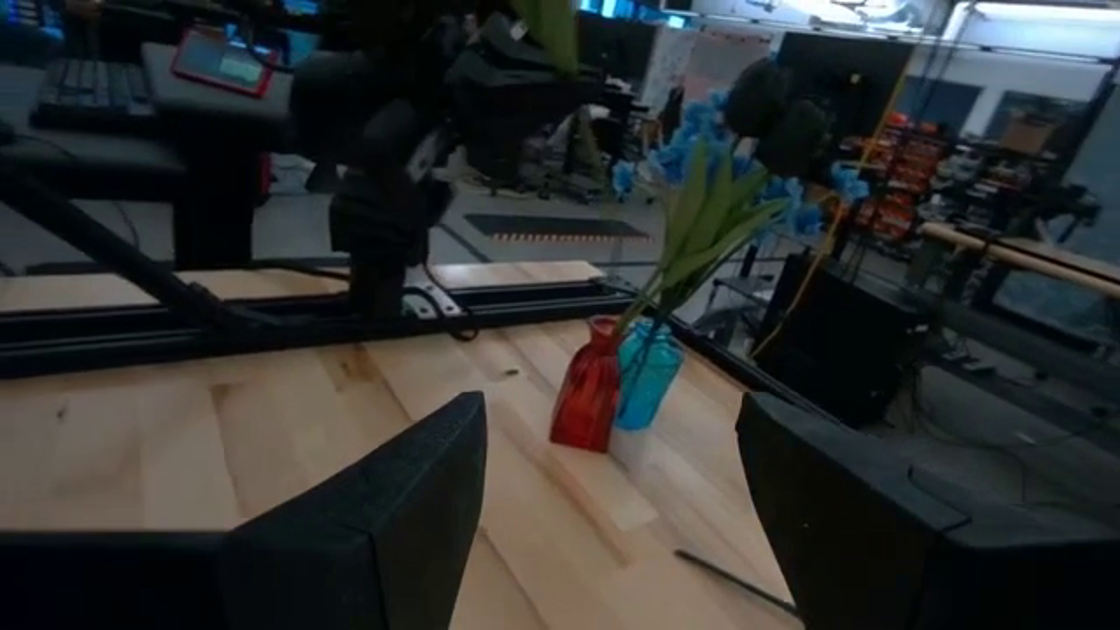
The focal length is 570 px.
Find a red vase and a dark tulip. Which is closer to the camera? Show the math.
Red vase: pixel (581, 412), depth ≈ 48.3 cm
Dark tulip: pixel (788, 151), depth ≈ 32.4 cm
Comparison: 32.4 < 48.3
Answer: dark tulip
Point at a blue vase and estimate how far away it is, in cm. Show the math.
Location: (651, 356)
Edge pixels: (645, 427), (652, 331)
Size in the image = √((652 - 645)² + (427 - 331)²) = 96 px
Physical size ≈ 9.3 cm
Depth = focal length × physical size / size in the image = 570 × 9.3 / 96 = 55.2 cm
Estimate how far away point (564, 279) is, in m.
0.812
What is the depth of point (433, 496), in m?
0.075
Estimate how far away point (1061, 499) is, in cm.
216.7
